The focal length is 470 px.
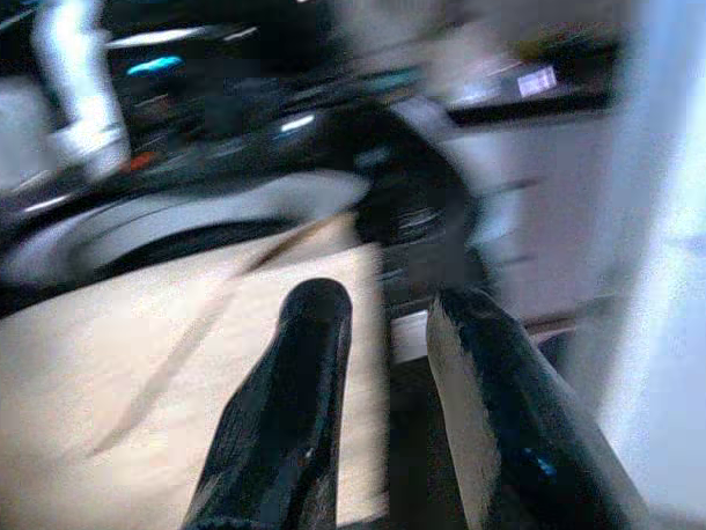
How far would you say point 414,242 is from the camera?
1.130 feet

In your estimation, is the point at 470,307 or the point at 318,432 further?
the point at 470,307

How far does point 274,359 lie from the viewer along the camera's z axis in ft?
0.235

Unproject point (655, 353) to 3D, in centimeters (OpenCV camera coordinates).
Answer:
(20.2, 5.9, 31.3)

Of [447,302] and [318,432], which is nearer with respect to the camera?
[318,432]

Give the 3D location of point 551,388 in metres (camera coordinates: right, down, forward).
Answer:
(0.028, 0.017, 0.066)

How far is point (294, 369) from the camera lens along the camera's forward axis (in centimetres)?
6.9

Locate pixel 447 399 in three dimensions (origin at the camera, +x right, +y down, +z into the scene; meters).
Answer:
(0.018, 0.025, 0.089)

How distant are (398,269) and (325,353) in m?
0.272

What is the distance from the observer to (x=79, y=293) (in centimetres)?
31.1

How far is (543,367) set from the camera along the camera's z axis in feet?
0.228

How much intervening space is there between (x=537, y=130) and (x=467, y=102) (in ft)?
0.498

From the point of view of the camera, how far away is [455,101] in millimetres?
981

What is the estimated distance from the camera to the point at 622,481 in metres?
0.062

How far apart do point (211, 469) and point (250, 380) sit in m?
0.013

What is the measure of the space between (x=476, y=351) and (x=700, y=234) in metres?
0.265

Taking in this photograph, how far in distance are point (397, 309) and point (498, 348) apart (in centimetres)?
28.0

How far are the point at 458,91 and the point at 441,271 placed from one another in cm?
75.2

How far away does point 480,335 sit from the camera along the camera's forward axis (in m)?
0.075

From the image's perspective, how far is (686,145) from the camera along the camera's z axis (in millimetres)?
257
